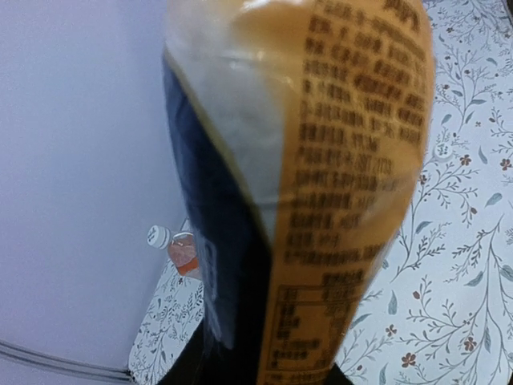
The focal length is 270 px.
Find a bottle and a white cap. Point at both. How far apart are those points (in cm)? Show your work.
Bottle: at (180, 246), depth ≈ 36.3 cm
White cap: at (159, 234), depth ≈ 34.6 cm
Offset across the image ≈ 3.1 cm
Depth offset = 36.3 − 34.6 = 1.7 cm
Straight-line distance = √(offset across the image² + depth offset²) = √(3.1² + 1.7²) = 3.5 cm
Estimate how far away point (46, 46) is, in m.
0.418
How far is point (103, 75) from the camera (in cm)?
52.2
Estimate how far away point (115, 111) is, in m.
0.555
